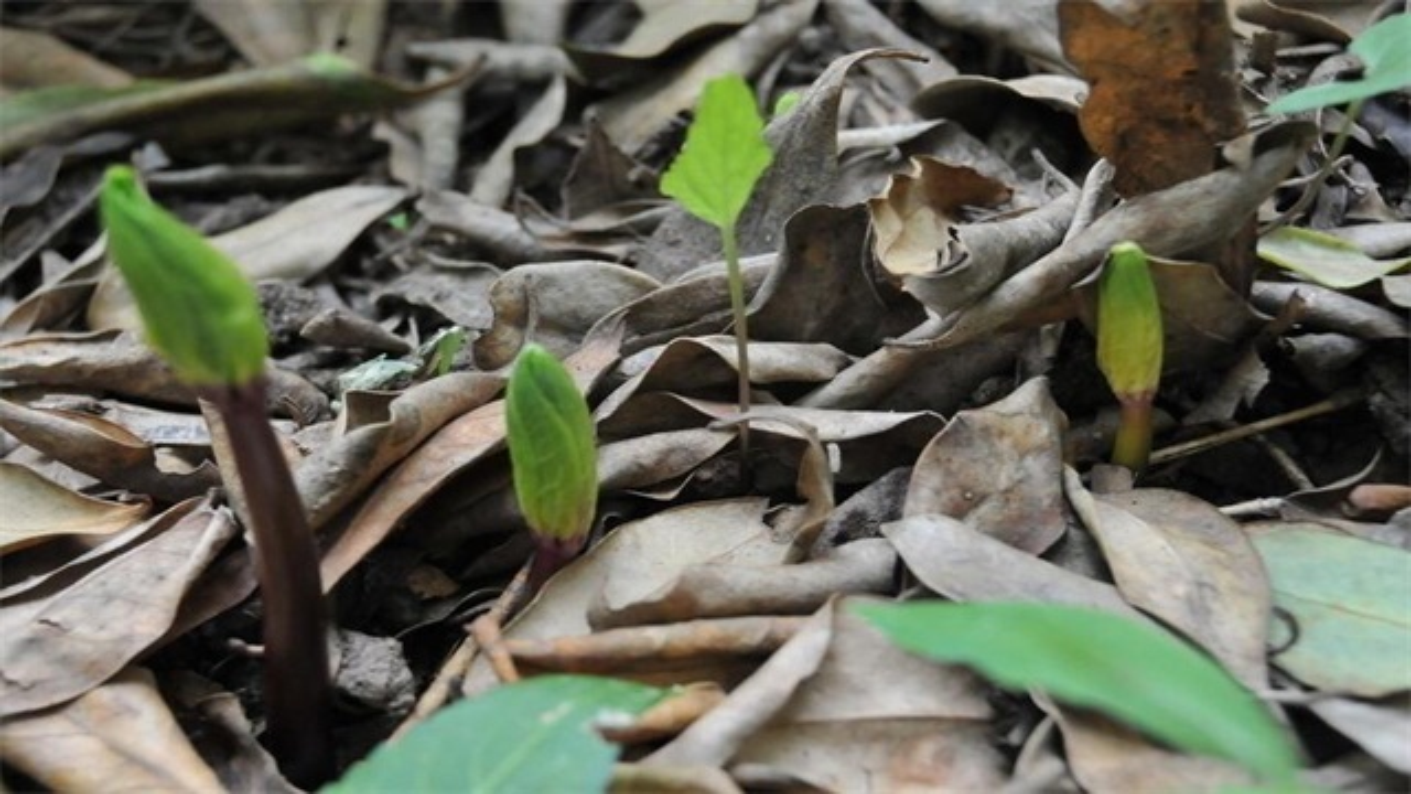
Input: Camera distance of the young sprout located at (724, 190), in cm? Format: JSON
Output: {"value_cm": 46.0}
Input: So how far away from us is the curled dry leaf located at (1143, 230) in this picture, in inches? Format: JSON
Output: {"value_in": 19.3}
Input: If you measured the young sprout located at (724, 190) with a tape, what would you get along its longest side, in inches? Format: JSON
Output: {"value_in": 2.9}
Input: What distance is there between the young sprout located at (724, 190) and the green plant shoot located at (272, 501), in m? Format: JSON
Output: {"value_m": 0.108}
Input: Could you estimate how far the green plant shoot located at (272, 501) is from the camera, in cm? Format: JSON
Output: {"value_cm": 42.6}
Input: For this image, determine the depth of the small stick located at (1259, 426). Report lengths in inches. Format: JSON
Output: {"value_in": 19.9}
